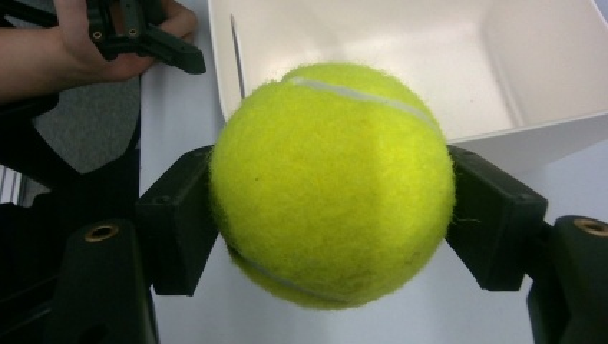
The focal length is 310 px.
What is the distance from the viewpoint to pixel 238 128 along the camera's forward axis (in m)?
0.079

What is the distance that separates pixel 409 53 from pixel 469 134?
0.099 metres

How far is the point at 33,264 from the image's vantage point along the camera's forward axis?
353mm

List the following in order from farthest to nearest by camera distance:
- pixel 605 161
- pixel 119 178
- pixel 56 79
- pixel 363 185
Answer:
pixel 119 178
pixel 56 79
pixel 605 161
pixel 363 185

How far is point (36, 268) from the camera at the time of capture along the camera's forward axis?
1.156 ft

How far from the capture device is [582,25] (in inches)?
8.90

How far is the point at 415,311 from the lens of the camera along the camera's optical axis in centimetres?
24.3

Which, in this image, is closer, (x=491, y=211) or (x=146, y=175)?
(x=491, y=211)

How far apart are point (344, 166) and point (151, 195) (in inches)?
1.78

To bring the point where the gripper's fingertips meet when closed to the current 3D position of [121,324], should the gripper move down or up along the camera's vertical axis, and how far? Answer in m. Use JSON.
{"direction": "down", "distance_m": 0.018}

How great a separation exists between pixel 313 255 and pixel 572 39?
285 mm

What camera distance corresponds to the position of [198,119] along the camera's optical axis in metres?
0.311

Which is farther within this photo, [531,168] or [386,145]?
[531,168]

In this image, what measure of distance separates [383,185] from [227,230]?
0.135 feet

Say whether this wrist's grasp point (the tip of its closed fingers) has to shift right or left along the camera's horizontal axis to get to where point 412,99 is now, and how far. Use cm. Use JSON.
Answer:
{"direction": "right", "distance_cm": 1.9}

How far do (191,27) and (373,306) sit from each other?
0.998 feet

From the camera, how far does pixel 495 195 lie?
0.243 ft

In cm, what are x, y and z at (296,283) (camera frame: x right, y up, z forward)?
(-0.2, -2.7, 7.5)

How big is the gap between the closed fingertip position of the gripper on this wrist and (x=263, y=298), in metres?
0.177

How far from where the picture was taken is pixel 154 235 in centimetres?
7.1

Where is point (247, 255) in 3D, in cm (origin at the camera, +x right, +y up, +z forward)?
(-1.4, -2.1, 7.9)

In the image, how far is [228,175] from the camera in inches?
3.05

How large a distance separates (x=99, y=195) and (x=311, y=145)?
417 mm

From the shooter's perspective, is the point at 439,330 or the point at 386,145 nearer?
the point at 386,145

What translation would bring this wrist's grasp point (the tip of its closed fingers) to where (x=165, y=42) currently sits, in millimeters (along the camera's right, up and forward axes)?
(-101, 93, 95)

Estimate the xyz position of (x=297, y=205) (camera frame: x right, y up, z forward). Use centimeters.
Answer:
(-0.1, -0.8, 6.9)

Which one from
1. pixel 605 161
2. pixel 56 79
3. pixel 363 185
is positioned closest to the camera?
pixel 363 185
